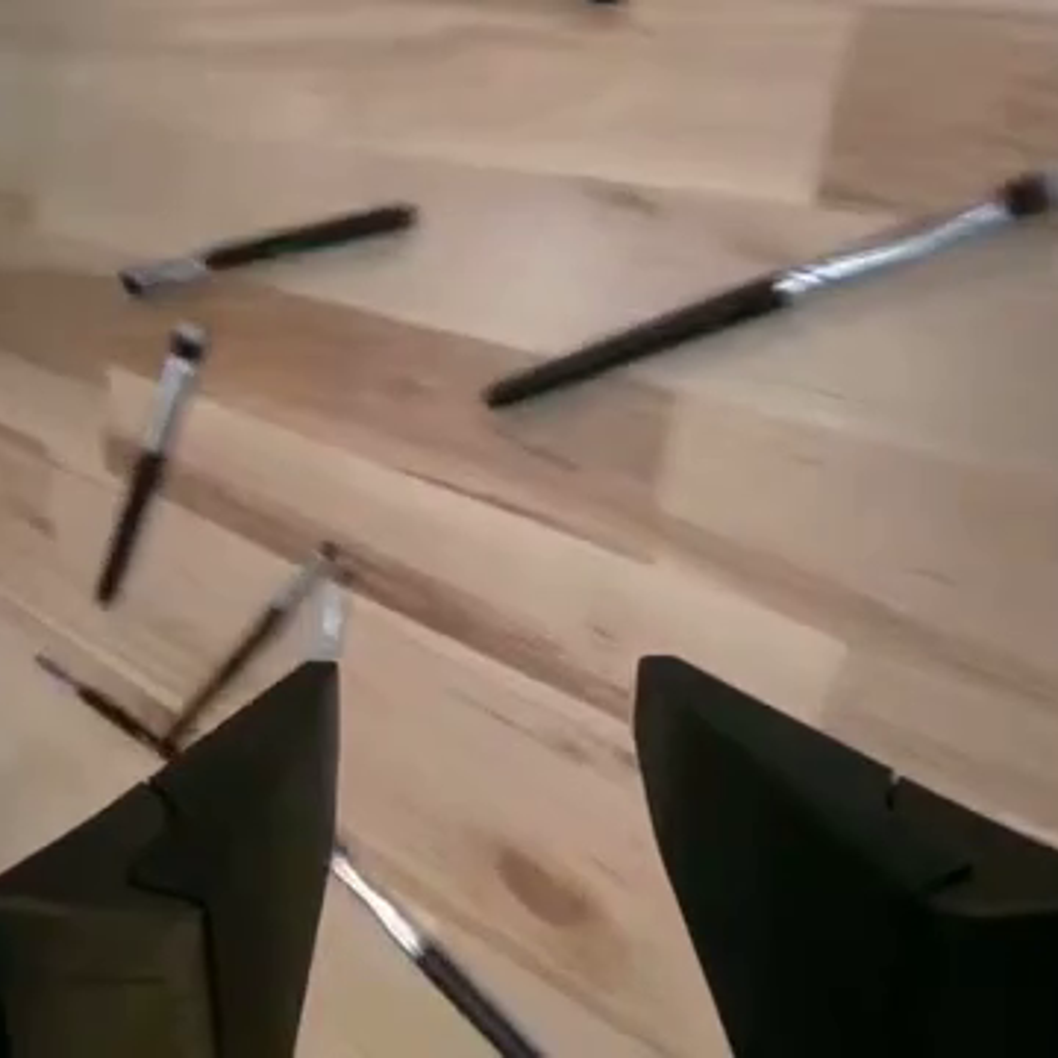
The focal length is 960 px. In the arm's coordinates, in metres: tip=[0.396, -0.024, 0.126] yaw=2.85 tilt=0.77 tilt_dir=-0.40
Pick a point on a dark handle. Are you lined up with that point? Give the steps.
Dark handle: at (742, 304)
Where the gripper would land if lowered vertically: (889, 496)
Offset right in the image ≈ -0.033 m
Offset up in the image ≈ 0.037 m
Image right, in the arm's axes = (cos(yaw), sin(yaw)) = (cos(2.85), sin(2.85)) = (-0.958, 0.287)
Image up, in the arm's axes = (-sin(yaw), cos(yaw)) = (-0.287, -0.958)
Move = offset right * image right + offset up * image up = -0.033 * (-0.958, 0.287) + 0.037 * (-0.287, -0.958) = (0.021, -0.045) m
Target = tip + move = (0.396, -0.024) + (0.021, -0.045) = (0.417, -0.069) m
Distance to move = sqrt(0.021^2 + (-0.045)^2) = 0.050 m
Lined up (within 0.02 m)? 0.050 >= 0.02, so no
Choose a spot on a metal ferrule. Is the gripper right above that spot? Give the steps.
Metal ferrule: at (927, 236)
Where the gripper would land if lowered vertically: (889, 496)
Offset right in the image ≈ 0.000 m
Offset up in the image ≈ 0.051 m
Image right, in the arm's axes = (cos(yaw), sin(yaw)) = (cos(2.85), sin(2.85)) = (-0.958, 0.287)
Image up, in the arm's axes = (-sin(yaw), cos(yaw)) = (-0.287, -0.958)
Move = offset right * image right + offset up * image up = 0.000 * (-0.958, 0.287) + 0.051 * (-0.287, -0.958) = (-0.015, -0.049) m
Target = tip + move = (0.396, -0.024) + (-0.015, -0.049) = (0.381, -0.073) m
Distance to move = sqrt((-0.015)^2 + (-0.049)^2) = 0.051 m
Lined up (within 0.02 m)? 0.051 >= 0.02, so no
